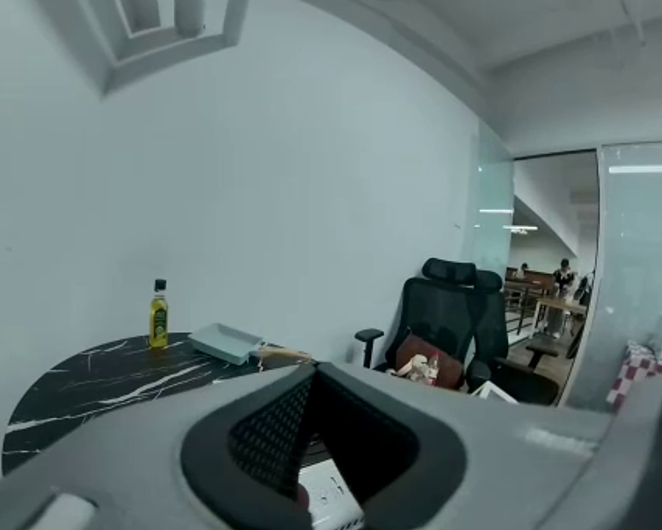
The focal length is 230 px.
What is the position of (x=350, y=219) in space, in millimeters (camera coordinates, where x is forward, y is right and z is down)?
(1263, 107, -246)

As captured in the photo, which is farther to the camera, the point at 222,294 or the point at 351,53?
the point at 351,53

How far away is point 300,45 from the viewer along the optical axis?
0.972 meters

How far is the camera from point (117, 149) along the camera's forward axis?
689 mm

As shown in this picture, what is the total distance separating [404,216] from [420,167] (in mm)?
383

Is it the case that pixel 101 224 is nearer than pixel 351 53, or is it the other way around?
pixel 101 224

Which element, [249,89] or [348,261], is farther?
[348,261]

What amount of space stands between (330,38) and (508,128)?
7.463 feet

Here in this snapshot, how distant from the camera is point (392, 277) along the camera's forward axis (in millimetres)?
1479

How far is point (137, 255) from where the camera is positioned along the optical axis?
31.63 inches

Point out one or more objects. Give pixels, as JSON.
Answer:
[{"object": "stove", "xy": [333, 501]}]

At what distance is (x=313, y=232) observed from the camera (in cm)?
116.7

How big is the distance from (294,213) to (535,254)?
17.166 feet

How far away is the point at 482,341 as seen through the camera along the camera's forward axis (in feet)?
4.406

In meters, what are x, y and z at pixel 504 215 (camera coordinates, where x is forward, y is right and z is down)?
(2.086, 1.784, -0.486)

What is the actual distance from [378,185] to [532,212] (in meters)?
3.476

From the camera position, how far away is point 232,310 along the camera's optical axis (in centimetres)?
103.5

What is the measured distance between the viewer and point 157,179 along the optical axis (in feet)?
2.614
